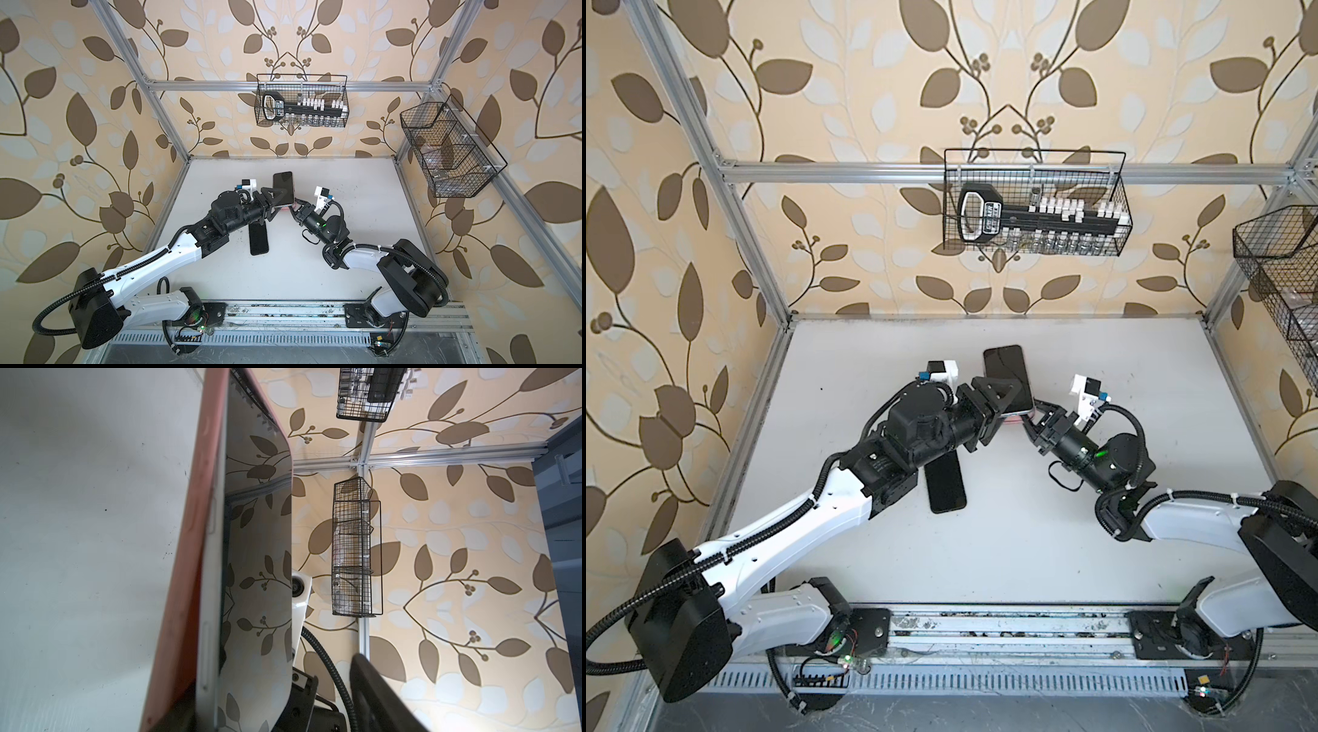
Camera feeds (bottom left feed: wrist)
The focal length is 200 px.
Input: What left/right and up/down correction puts the pink phone case at 201,525 dead ahead of the jaws in centimeters?
Output: Just 2.5 centimetres left and 6.7 centimetres up.
